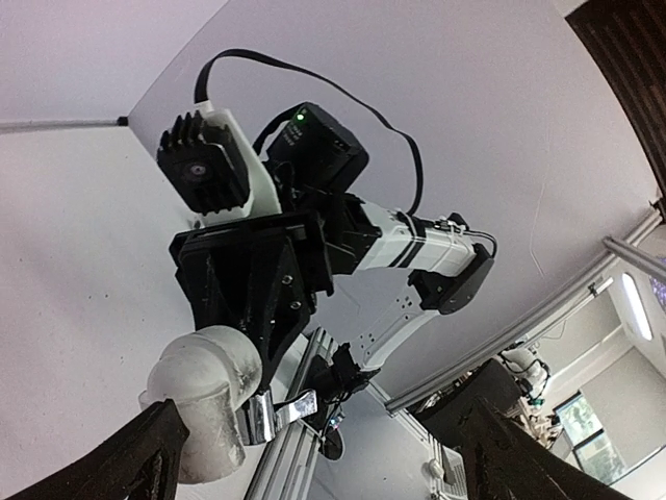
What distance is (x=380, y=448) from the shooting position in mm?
740

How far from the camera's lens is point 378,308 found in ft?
2.740

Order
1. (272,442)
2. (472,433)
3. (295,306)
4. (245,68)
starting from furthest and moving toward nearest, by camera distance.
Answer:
(245,68), (272,442), (295,306), (472,433)

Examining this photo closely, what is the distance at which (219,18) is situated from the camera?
2.287ft

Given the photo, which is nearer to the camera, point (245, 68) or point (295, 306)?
point (295, 306)

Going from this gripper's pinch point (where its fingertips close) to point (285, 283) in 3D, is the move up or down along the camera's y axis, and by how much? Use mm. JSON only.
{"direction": "up", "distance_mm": 30}

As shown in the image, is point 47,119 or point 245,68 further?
point 245,68

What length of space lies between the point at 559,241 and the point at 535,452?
0.819 metres

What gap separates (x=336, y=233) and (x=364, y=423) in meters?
0.636

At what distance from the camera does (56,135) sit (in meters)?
0.535

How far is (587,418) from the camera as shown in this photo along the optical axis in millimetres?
3675

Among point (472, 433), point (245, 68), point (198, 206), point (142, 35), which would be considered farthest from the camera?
point (245, 68)

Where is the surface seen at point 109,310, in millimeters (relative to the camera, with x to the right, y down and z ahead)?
(-313, 98, 447)

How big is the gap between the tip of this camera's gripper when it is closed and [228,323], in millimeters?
105

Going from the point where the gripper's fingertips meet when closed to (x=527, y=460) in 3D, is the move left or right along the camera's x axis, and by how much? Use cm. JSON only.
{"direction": "right", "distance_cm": 4.4}

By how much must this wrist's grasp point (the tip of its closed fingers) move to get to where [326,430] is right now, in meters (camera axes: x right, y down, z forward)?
(0.003, 0.315, 0.538)

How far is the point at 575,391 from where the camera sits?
4.132m

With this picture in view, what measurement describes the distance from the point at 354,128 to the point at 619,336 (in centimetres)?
555.2

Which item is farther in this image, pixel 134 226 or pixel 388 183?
pixel 388 183

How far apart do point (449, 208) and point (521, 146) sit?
0.218 m

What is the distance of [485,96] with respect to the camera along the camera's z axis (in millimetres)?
655

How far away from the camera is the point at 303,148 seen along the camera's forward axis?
0.844 feet

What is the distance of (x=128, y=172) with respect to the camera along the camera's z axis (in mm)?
671

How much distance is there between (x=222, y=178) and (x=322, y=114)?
0.407 ft

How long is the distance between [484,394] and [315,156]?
1.486 metres

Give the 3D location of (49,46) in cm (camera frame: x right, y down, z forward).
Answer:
(-46.6, -33.4, 40.8)

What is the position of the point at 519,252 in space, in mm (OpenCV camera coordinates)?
(449, 21, 730)
